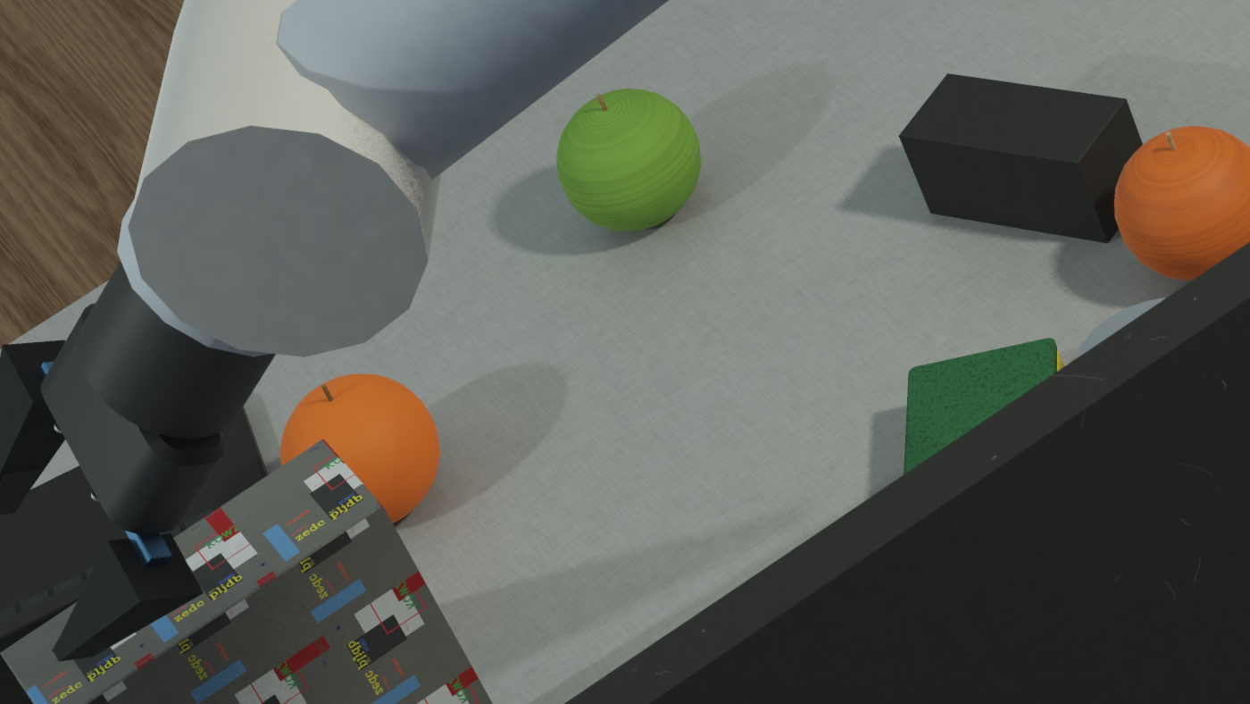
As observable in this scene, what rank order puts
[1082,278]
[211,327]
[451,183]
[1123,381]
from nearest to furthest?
[1123,381] → [211,327] → [1082,278] → [451,183]

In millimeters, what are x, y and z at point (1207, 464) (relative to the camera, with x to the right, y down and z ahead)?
(171, 33, 1181)

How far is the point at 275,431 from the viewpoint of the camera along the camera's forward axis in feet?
7.034

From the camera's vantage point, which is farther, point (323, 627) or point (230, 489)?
point (230, 489)

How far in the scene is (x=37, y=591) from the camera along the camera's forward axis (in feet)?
6.876

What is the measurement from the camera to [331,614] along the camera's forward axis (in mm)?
1756

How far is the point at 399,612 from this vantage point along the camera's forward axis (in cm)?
177.3

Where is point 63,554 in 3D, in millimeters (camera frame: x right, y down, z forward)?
(-294, 106, 2111)

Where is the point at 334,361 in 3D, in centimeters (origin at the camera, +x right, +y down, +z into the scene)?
(-15.7, 0.5, 217.1)

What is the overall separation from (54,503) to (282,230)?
0.787 meters

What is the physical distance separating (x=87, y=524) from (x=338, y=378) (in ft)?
0.587

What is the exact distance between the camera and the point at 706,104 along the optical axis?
2.222 m

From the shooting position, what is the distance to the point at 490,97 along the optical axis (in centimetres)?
137.2

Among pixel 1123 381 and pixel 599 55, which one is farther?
pixel 599 55

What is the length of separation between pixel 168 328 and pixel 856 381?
24.16 inches

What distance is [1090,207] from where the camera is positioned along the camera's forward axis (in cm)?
199.7

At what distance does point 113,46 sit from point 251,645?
2058 mm

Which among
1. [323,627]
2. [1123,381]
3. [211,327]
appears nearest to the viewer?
[1123,381]

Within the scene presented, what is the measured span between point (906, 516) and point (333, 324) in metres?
0.336

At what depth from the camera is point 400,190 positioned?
54.21 inches

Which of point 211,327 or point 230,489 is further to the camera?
point 230,489

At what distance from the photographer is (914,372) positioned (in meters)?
1.942

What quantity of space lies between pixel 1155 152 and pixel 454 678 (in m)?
0.432
